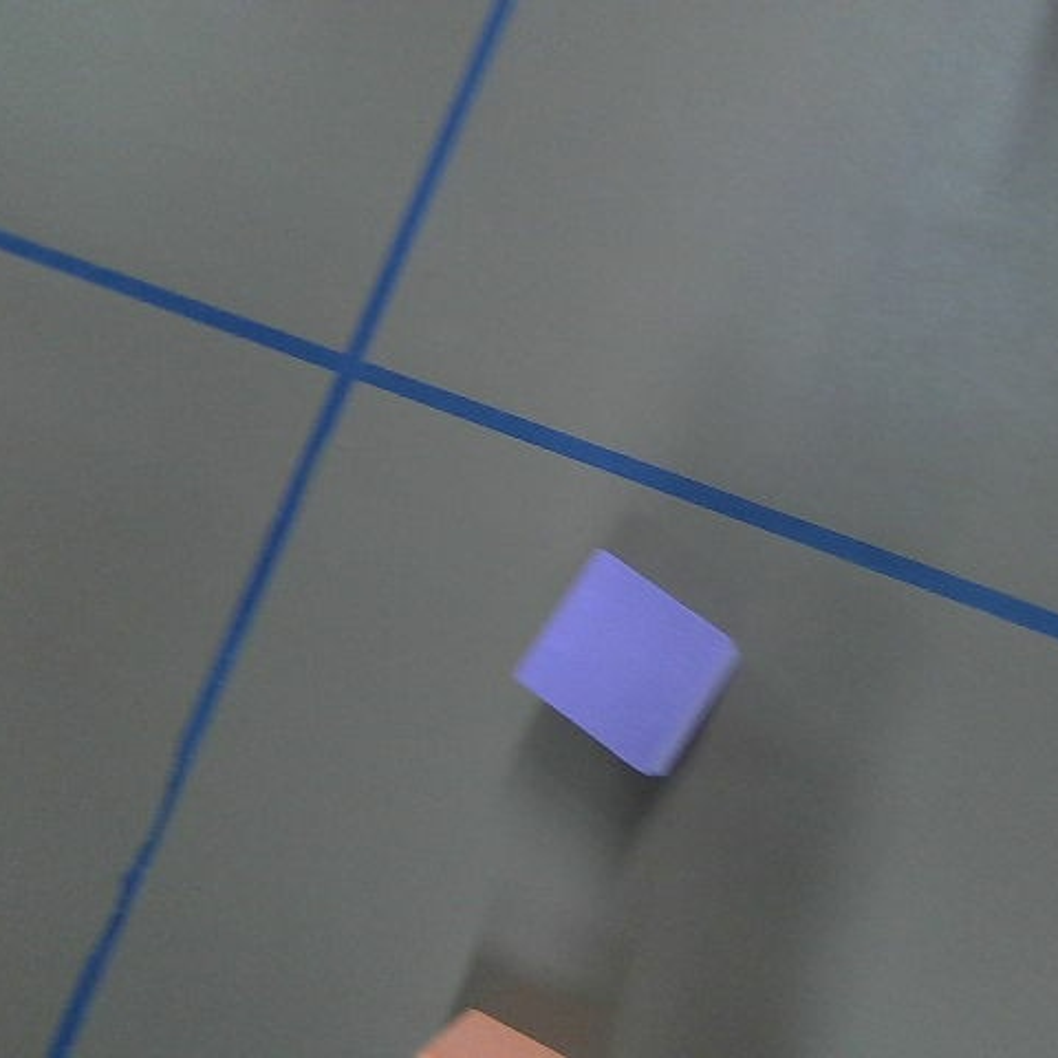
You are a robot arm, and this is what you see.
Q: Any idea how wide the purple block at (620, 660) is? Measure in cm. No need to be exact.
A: About 7 centimetres.
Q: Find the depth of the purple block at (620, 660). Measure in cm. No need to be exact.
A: About 39 centimetres.
